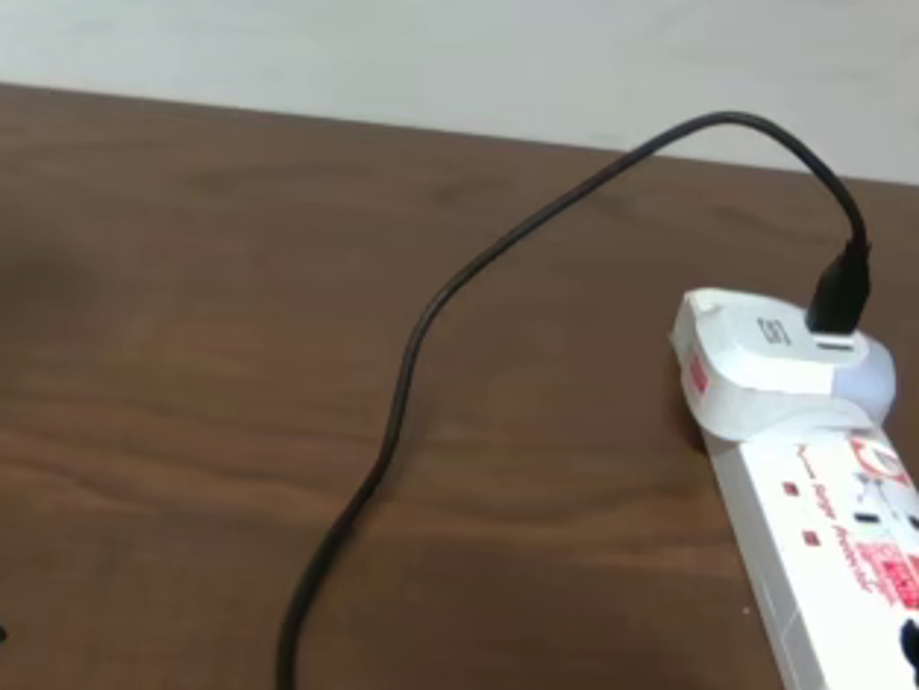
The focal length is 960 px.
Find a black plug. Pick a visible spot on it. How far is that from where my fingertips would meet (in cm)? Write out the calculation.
Where the fingertips would meet: at (415, 651), depth ≈ 9.5 cm
Black plug: at (841, 295), depth ≈ 37.2 cm
Ahead = object depth - fingertip depth = 37.2 - 9.5 = 27.7 cm
Right of the fingertips ≈ 16.6 cm
Down from the fingertips ≈ -3.7 cm
Straight-line distance = sqrt(ahead^2 + right^2 + down^2) = sqrt(27.7^2 + 16.6^2 + (-3.7)^2) = 32.5 cm
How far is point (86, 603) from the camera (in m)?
0.28
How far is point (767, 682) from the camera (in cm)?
28.2
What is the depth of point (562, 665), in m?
0.28
